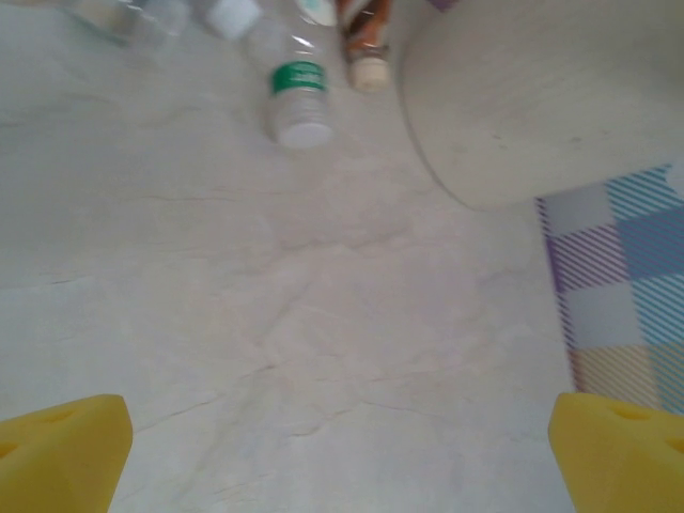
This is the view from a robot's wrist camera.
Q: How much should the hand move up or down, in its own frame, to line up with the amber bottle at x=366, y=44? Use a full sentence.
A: The up/down move of the end effector in its own frame that lines it up with the amber bottle at x=366, y=44 is 0.080 m up.
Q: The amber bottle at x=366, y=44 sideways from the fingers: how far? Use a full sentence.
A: The side-to-side move that centers the gripper on the amber bottle at x=366, y=44 is 0.026 m right.
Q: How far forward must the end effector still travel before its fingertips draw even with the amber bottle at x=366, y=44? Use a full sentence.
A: The forward distance from the fingertips along the gripper's pointing direction to the amber bottle at x=366, y=44 is 0.341 m.
